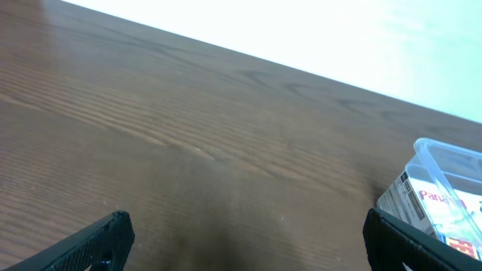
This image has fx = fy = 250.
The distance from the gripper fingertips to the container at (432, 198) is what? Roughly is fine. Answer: 10 inches
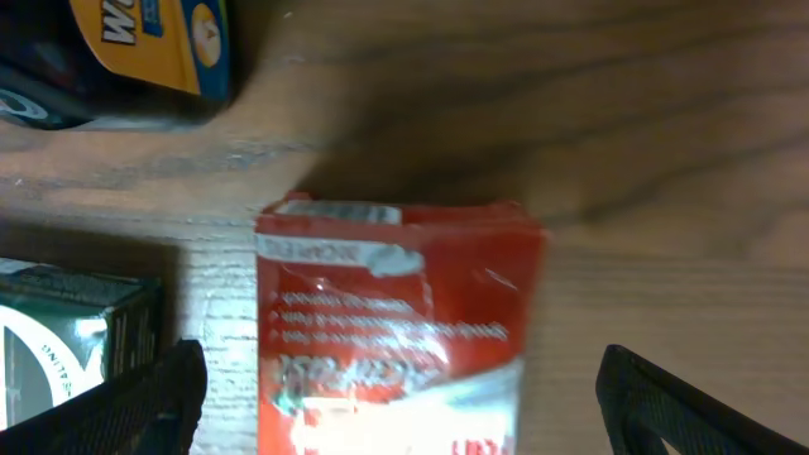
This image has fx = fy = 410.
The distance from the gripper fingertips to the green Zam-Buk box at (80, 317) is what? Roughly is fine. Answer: 4 inches
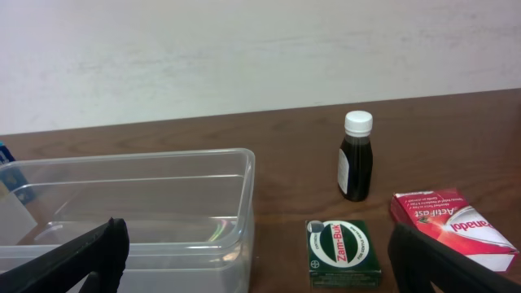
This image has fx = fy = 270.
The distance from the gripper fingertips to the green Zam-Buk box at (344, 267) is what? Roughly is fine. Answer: 7 inches
